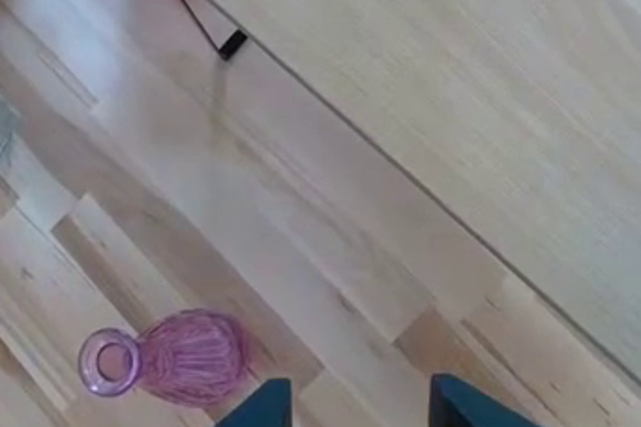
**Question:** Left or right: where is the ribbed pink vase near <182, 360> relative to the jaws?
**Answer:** Left

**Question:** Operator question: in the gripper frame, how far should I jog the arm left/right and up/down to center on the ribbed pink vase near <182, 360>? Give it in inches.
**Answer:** Left: 3.3 inches and down: 4.1 inches

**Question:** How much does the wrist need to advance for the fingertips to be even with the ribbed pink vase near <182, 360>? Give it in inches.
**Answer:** Approx. 8.9 inches

